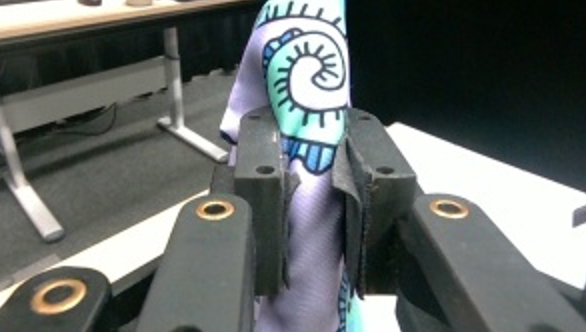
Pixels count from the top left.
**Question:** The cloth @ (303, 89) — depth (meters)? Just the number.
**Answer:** 0.10

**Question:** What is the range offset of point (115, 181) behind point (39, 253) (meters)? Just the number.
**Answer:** 0.37

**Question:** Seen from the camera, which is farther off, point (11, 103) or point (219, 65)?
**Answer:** point (219, 65)

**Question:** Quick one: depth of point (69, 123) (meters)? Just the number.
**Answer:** 2.17

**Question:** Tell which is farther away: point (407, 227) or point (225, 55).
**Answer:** point (225, 55)

